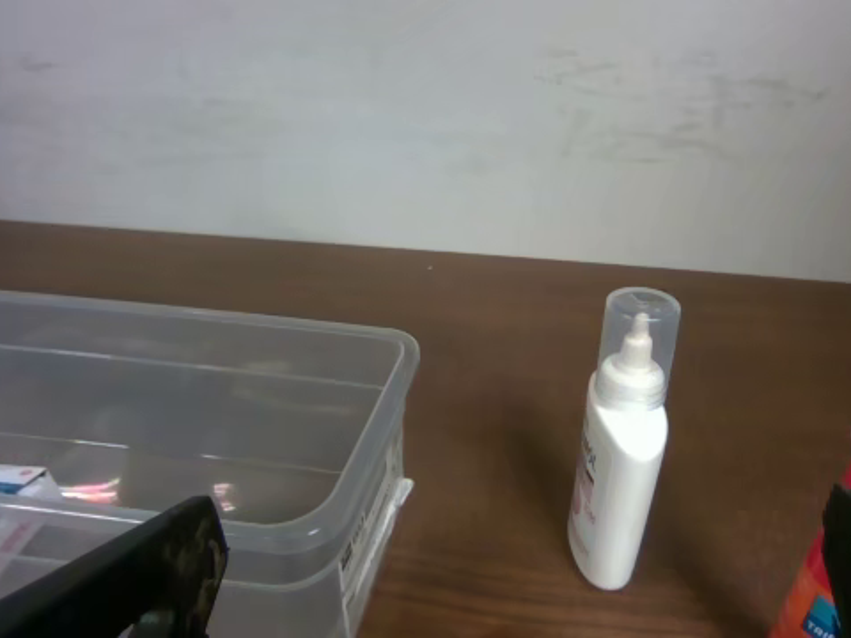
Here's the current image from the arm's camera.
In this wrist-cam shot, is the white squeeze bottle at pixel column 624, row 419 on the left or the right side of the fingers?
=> right
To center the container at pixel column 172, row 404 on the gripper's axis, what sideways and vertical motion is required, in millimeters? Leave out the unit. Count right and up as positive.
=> -187, -109
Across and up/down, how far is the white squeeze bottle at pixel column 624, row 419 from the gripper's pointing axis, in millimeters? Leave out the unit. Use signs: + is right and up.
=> 50, -65
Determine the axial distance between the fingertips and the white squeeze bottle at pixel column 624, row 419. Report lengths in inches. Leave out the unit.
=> 5.0
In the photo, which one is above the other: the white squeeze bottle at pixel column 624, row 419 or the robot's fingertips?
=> the white squeeze bottle at pixel column 624, row 419
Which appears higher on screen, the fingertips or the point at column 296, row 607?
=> the fingertips
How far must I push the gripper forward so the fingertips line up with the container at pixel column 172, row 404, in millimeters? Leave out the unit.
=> 201
